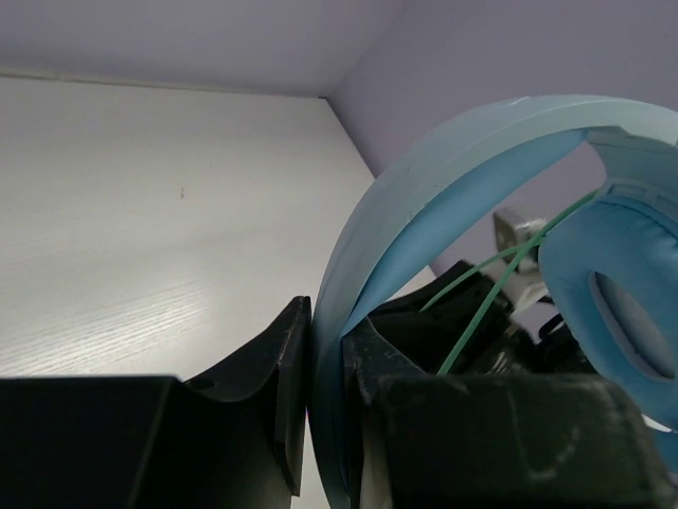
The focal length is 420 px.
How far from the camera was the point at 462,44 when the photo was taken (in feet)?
2.439

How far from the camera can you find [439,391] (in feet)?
0.107

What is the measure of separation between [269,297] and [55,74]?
0.409 meters

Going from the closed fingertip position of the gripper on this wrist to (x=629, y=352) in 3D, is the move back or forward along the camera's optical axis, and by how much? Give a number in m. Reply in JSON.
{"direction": "forward", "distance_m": 0.030}

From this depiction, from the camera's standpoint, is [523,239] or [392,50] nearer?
[523,239]

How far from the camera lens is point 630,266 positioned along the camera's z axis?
15.2 centimetres

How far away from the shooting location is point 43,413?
3.2cm

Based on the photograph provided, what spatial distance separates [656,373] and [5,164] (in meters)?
0.591

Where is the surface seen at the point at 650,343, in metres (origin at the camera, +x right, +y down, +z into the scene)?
(0.128, 0.034, 0.170)

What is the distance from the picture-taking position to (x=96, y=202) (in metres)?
0.491

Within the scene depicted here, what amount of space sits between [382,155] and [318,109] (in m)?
0.174

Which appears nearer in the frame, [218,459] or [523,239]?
[218,459]

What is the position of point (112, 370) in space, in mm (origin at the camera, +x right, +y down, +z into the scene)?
(-233, 112, 417)

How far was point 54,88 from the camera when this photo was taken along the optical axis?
0.529m

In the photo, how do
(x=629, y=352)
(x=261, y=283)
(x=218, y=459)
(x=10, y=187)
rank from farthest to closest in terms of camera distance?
(x=261, y=283), (x=10, y=187), (x=629, y=352), (x=218, y=459)

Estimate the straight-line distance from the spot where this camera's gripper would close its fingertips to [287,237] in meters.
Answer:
0.518

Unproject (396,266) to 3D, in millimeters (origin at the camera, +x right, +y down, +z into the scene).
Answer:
(15, 2, 115)

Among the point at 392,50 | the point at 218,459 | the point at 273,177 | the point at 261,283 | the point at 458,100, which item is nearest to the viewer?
the point at 218,459

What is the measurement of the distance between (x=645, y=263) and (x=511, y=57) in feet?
2.218

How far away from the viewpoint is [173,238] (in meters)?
0.532

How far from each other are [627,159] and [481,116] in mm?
69

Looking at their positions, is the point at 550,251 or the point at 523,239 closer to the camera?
the point at 550,251

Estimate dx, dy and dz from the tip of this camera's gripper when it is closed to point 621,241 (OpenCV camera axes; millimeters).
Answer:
(110, -23, 4)

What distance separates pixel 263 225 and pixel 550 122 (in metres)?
0.561

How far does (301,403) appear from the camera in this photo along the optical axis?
110 mm

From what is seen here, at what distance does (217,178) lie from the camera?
0.627m

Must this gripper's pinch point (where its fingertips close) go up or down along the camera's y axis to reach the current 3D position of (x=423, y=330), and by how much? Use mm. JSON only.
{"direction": "down", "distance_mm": 35}
